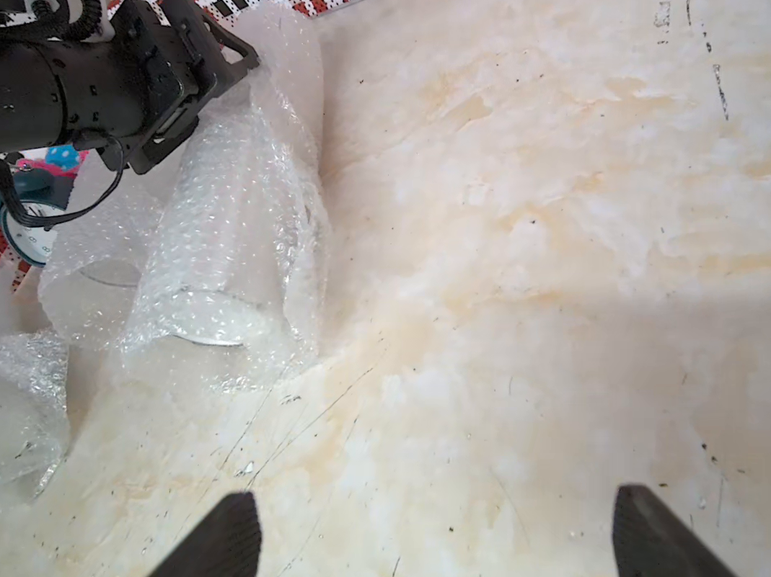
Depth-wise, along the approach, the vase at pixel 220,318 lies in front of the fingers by 6.4 in.
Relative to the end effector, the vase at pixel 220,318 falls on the left.
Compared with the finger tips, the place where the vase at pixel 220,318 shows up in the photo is higher.
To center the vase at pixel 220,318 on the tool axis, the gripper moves 4.6 in to the left and 2.4 in down.
